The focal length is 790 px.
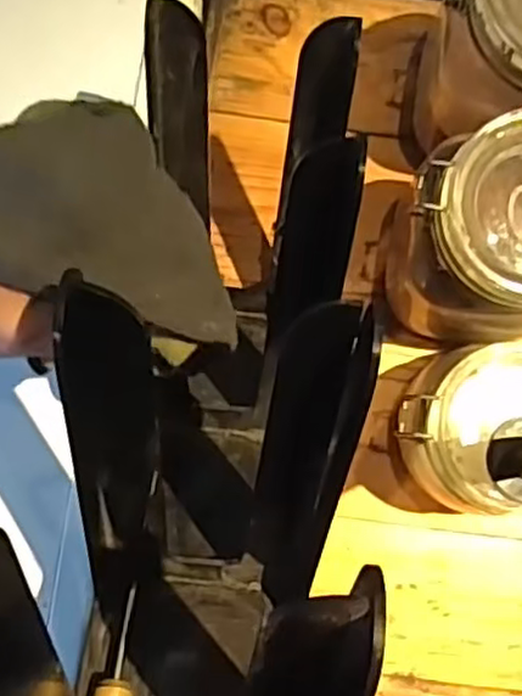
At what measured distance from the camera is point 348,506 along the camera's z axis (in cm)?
52.2

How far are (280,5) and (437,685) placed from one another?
0.47 m

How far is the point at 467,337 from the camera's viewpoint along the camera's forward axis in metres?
0.52

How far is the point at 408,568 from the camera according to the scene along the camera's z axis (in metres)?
0.52

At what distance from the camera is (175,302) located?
0.32 meters

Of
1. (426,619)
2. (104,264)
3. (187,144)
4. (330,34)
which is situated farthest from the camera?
(426,619)

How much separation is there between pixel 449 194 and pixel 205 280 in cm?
14.3

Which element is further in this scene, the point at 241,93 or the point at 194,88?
the point at 241,93

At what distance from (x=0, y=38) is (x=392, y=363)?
1.051 feet

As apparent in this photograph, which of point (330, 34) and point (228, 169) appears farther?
point (228, 169)

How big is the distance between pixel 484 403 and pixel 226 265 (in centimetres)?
19.9

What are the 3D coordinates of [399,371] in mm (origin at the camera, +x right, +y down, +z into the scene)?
(93, 16, 528)

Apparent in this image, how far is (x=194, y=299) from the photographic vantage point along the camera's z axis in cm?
33.0

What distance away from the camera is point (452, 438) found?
0.43 meters

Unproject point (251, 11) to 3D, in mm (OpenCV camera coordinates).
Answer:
(-6, -225, 559)

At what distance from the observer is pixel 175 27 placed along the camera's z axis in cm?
38.9

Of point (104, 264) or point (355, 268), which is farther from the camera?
point (355, 268)

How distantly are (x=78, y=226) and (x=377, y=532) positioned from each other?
31.5 cm

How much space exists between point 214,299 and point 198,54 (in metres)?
0.14

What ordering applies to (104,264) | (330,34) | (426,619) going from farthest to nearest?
1. (426,619)
2. (330,34)
3. (104,264)

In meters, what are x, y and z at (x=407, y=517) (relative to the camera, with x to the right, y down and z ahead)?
(0.098, 0.114, 0.524)

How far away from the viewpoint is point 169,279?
0.32 metres

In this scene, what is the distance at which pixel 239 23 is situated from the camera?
55.7 centimetres
